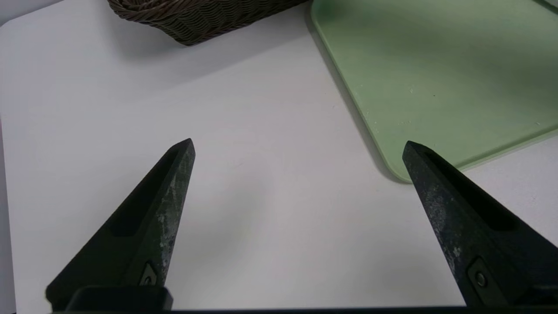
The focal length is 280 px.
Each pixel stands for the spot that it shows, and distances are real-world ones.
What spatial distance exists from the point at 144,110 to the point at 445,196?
0.348 metres

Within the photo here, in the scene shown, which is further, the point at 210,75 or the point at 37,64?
the point at 37,64

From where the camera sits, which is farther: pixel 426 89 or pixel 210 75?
pixel 210 75

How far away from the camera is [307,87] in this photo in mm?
336

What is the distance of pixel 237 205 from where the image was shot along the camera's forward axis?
30.5 cm

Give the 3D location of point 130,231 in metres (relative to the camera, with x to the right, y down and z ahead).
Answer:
(-0.036, 0.018, 0.068)

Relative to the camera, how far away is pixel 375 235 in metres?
0.281

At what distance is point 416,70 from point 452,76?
0.129ft

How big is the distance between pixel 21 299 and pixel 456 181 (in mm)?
421

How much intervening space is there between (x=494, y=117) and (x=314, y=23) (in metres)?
0.233

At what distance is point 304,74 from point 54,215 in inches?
13.32

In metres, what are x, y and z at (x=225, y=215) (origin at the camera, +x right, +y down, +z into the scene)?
(-0.058, 0.061, 0.304)

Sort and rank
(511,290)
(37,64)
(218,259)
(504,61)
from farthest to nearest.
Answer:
(37,64)
(504,61)
(218,259)
(511,290)

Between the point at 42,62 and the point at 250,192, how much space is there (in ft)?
1.168

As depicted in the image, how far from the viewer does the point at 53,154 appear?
0.348 meters

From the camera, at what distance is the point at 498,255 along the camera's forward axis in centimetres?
7.1

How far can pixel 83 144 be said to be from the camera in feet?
1.139

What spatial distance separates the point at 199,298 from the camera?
0.927 feet

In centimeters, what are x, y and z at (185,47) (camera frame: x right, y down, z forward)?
(-12.3, -14.8, 37.2)

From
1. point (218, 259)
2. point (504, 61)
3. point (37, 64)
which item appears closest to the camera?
point (218, 259)

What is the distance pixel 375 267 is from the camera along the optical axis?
273mm

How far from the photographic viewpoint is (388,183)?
294 millimetres

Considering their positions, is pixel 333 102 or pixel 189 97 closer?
pixel 333 102
